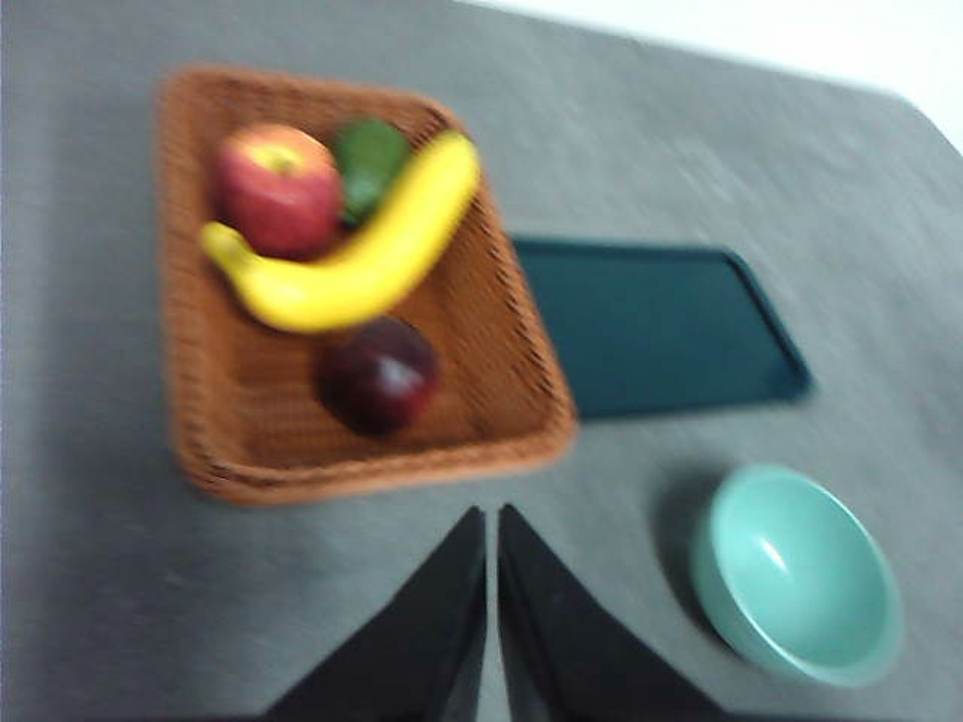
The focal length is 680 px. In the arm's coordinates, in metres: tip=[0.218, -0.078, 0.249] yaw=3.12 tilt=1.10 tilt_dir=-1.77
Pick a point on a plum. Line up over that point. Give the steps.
Plum: pixel (378, 375)
Spot straight below the gripper: below the picture
Gap right in the picture ≈ -0.008 m
Gap up in the picture ≈ 0.155 m
Picture right, in the arm's axes = (cos(yaw), sin(yaw)) = (cos(3.12), sin(3.12)) = (-1.000, 0.022)
Picture up, in the arm's axes = (-sin(yaw), cos(yaw)) = (-0.022, -1.000)
Move = gap right × picture right + gap up × picture up = -0.008 × (-1.000, 0.022) + 0.155 × (-0.022, -1.000) = (0.005, -0.155) m
New position = tip + move = (0.218, -0.078) + (0.005, -0.155) = (0.223, -0.233) m
Length of the move = √(0.005² + (-0.155)²) = 0.155 m
Lined up to begin with (within 0.02 m)? 0.155 ≥ 0.02, so no
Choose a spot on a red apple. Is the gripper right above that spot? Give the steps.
Red apple: pixel (279, 187)
Spot straight below the gripper: below the picture
Gap right in the picture ≈ -0.075 m
Gap up in the picture ≈ 0.250 m
Picture right, in the arm's axes = (cos(yaw), sin(yaw)) = (cos(3.12), sin(3.12)) = (-1.000, 0.022)
Picture up, in the arm's axes = (-sin(yaw), cos(yaw)) = (-0.022, -1.000)
Move = gap right × picture right + gap up × picture up = -0.075 × (-1.000, 0.022) + 0.250 × (-0.022, -1.000) = (0.069, -0.252) m
New position = tip + move = (0.218, -0.078) + (0.069, -0.252) = (0.287, -0.330) m
Length of the move = √(0.069² + (-0.252)²) = 0.261 m
Lined up (within 0.02 m)? 0.261 ≥ 0.02, so no
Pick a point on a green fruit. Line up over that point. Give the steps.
Green fruit: pixel (372, 160)
Spot straight below the gripper: below the picture
Gap right in the picture ≈ -0.031 m
Gap up in the picture ≈ 0.312 m
Picture right, in the arm's axes = (cos(yaw), sin(yaw)) = (cos(3.12), sin(3.12)) = (-1.000, 0.022)
Picture up, in the arm's axes = (-sin(yaw), cos(yaw)) = (-0.022, -1.000)
Move = gap right × picture right + gap up × picture up = -0.031 × (-1.000, 0.022) + 0.312 × (-0.022, -1.000) = (0.024, -0.313) m
New position = tip + move = (0.218, -0.078) + (0.024, -0.313) = (0.242, -0.391) m
Length of the move = √(0.024² + (-0.313)²) = 0.314 m
Lined up to begin with (within 0.02 m)? 0.314 ≥ 0.02, so no
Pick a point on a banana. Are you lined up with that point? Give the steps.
Banana: pixel (363, 248)
Spot straight below the gripper: below the picture
Gap right in the picture ≈ -0.026 m
Gap up in the picture ≈ 0.248 m
Picture right, in the arm's axes = (cos(yaw), sin(yaw)) = (cos(3.12), sin(3.12)) = (-1.000, 0.022)
Picture up, in the arm's axes = (-sin(yaw), cos(yaw)) = (-0.022, -1.000)
Move = gap right × picture right + gap up × picture up = -0.026 × (-1.000, 0.022) + 0.248 × (-0.022, -1.000) = (0.021, -0.249) m
New position = tip + move = (0.218, -0.078) + (0.021, -0.249) = (0.239, -0.327) m
Length of the move = √(0.021² + (-0.249)²) = 0.250 m
Lined up (within 0.02 m)? 0.250 ≥ 0.02, so no
